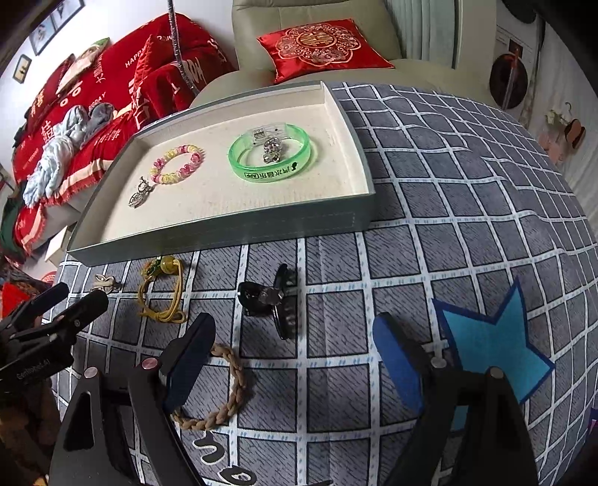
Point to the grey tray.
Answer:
(224, 239)

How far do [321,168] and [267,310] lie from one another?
0.407ft

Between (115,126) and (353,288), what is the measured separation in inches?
47.96

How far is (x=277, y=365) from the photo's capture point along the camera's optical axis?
11.6 cm

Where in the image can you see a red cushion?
(321, 45)

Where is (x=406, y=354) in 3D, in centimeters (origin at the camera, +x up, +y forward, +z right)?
(-3.8, 7.4, 4.4)

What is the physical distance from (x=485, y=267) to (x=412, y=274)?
0.06 m

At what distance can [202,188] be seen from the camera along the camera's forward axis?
0.19m

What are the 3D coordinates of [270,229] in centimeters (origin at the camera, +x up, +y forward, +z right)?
(1.6, 14.4, -1.4)

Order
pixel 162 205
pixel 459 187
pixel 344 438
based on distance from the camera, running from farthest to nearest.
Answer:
pixel 162 205, pixel 459 187, pixel 344 438

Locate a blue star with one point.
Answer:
(486, 336)

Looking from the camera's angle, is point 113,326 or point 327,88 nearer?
point 113,326

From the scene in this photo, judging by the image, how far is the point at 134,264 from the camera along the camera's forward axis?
0.554 ft

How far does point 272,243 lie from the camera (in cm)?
15.5

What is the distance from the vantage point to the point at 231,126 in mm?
247

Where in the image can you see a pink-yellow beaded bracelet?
(175, 164)

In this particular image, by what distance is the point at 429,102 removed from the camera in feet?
0.78

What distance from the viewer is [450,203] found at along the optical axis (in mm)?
149

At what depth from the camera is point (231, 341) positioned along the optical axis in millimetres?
127

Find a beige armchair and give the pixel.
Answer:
[318, 14]

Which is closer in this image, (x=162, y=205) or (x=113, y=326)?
(x=113, y=326)

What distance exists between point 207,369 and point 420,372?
0.374 ft

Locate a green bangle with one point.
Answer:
(269,174)
